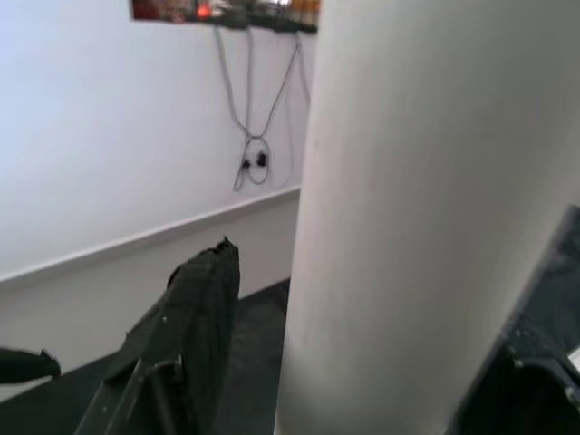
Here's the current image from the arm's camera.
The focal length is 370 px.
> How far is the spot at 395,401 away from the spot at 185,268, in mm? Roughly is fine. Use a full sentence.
Measured point to point, the spot at 395,401 and the spot at 185,268 are 52 mm apart.
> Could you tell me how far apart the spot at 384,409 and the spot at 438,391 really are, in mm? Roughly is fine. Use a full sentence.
Measured point to point, the spot at 384,409 and the spot at 438,391 are 9 mm apart.
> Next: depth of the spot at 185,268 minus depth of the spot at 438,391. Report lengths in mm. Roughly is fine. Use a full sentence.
Compared with the spot at 438,391, the spot at 185,268 is farther from the lens by 25 mm.
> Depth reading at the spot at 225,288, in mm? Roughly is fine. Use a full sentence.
The z-distance from the camera to the spot at 225,288 is 86 mm.
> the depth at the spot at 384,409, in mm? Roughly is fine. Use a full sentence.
From the viewpoint of this photo, the spot at 384,409 is 61 mm away.
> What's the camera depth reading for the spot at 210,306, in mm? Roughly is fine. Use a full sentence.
Relative to the camera, the spot at 210,306 sits at a depth of 75 mm.
